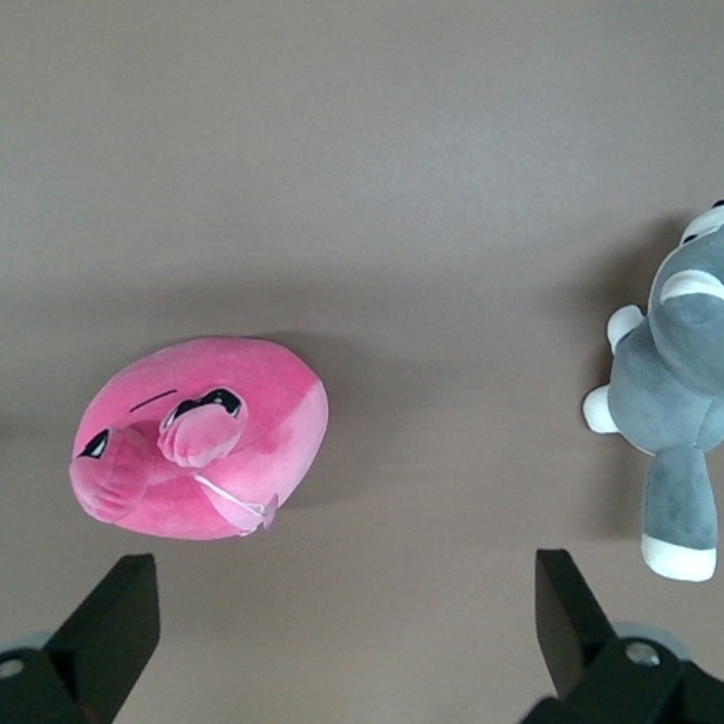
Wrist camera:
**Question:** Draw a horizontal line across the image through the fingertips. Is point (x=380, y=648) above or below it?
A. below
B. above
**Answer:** A

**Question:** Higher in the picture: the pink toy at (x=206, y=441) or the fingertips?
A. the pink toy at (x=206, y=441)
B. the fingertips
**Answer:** A

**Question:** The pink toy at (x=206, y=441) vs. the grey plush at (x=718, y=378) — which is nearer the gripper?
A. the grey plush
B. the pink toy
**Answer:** B

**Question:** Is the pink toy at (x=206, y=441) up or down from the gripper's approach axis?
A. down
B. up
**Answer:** A

